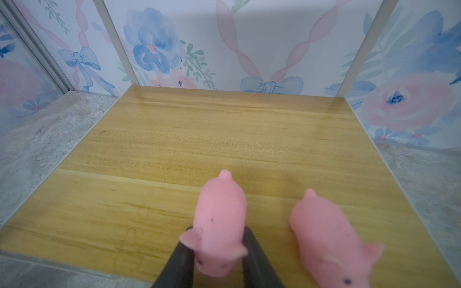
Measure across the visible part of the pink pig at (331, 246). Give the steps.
Real size ≈ 3.3 cm
Edges: (310, 272), (350, 224)
Apparent size = √((350 - 310)² + (272 - 224)²) = 62 px
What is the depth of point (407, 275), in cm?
9.2
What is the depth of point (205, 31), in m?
0.349
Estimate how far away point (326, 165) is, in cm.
14.0
